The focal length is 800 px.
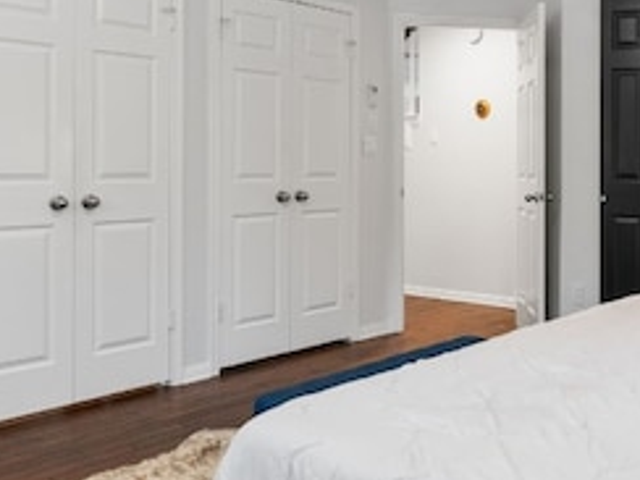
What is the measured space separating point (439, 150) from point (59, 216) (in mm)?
3564

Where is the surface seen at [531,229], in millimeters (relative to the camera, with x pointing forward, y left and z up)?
(4539, -1238, 57)

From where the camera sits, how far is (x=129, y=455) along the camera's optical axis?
3280 millimetres

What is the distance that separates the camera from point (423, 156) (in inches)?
267

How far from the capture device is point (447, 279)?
6639 millimetres

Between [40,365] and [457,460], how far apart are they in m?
2.92

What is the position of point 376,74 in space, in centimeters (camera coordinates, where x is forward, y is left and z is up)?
(498, -37, 103)

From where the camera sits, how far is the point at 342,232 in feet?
16.1

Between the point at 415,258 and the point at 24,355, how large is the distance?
368cm

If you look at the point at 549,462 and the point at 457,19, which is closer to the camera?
the point at 549,462

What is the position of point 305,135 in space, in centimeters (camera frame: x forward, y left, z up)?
(467, 5, 60)

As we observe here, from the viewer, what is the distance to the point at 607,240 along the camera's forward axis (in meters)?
4.09

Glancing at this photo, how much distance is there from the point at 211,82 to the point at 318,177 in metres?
0.86

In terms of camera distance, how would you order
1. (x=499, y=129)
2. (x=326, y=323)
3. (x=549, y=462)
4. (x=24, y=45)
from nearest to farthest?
(x=549, y=462)
(x=24, y=45)
(x=326, y=323)
(x=499, y=129)

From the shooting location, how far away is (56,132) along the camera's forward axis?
3.78 m

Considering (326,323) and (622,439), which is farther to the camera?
(326,323)

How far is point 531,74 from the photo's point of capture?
4472mm

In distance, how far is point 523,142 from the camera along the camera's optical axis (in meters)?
4.75

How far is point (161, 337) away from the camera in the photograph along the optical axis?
4.20m

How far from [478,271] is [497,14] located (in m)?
2.22

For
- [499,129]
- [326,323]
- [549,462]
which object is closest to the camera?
[549,462]

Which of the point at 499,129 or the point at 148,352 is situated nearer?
the point at 148,352

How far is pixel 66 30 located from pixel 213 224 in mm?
1140
